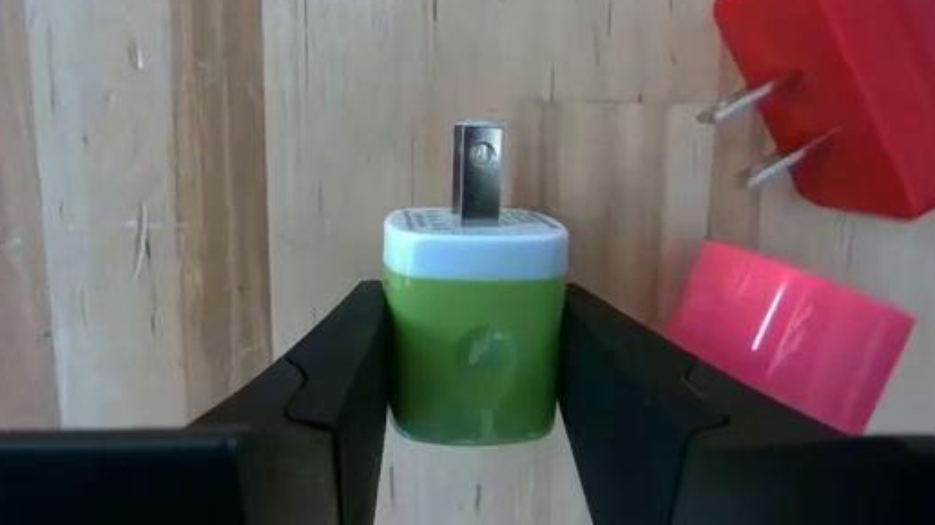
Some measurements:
the pink block at <783, 332> left or right of hand:
right
fingertips to the green-white plug block at <475, 321>:
0.025 metres
